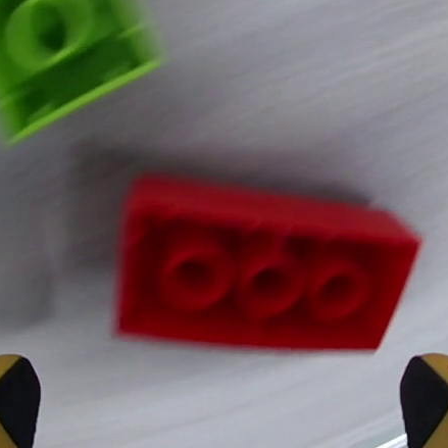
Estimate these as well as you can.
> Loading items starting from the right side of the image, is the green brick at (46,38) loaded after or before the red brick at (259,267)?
After.
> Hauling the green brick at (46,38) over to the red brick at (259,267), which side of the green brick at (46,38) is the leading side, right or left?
Right.
